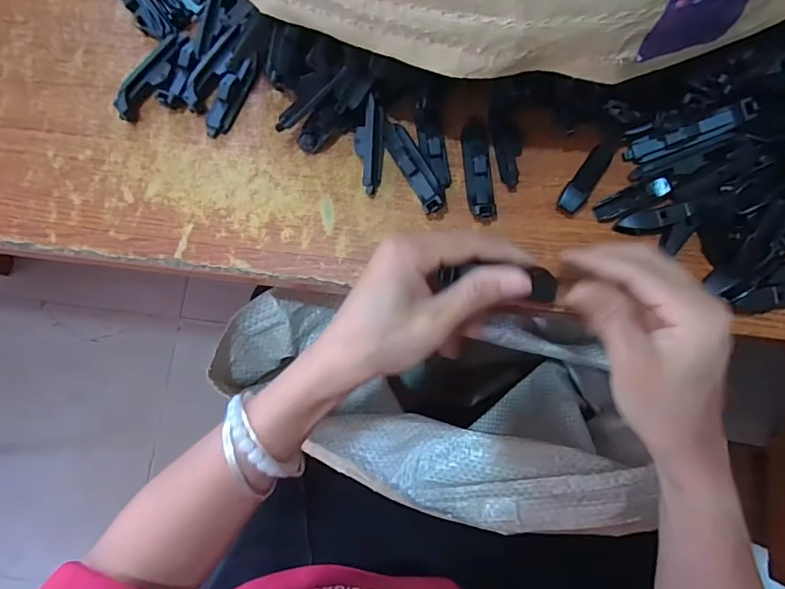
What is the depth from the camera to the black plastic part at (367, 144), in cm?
33.5
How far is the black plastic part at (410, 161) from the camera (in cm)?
33.4
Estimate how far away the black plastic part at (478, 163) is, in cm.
33.3
